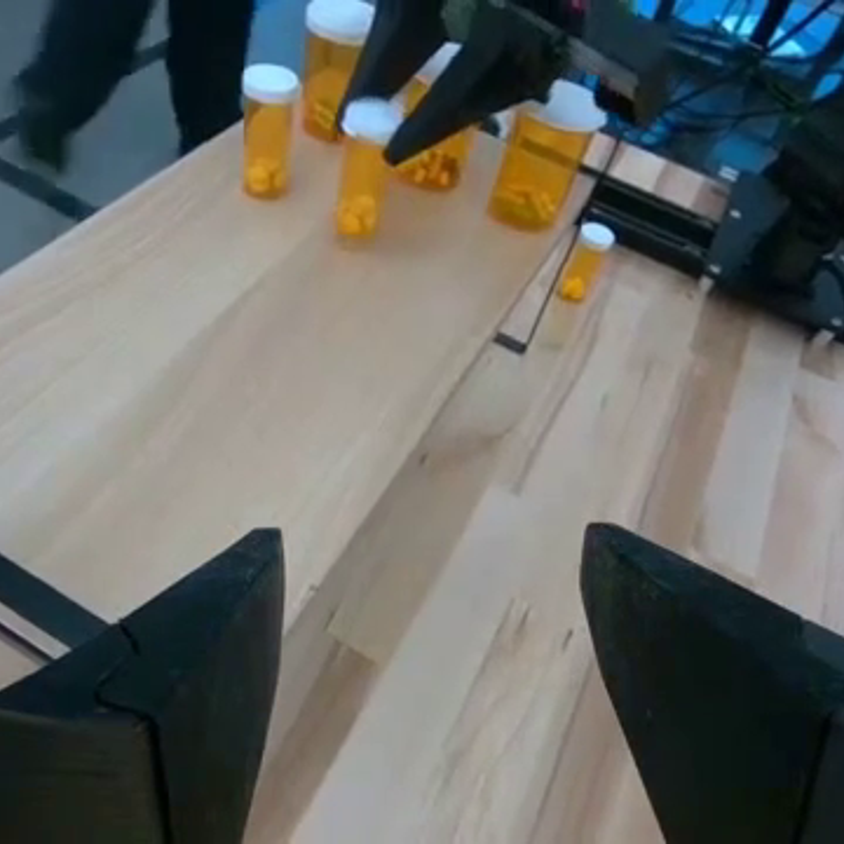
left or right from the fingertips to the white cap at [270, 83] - left
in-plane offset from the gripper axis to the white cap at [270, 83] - left 6 cm / up 9 cm
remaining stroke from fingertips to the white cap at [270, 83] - 30 cm
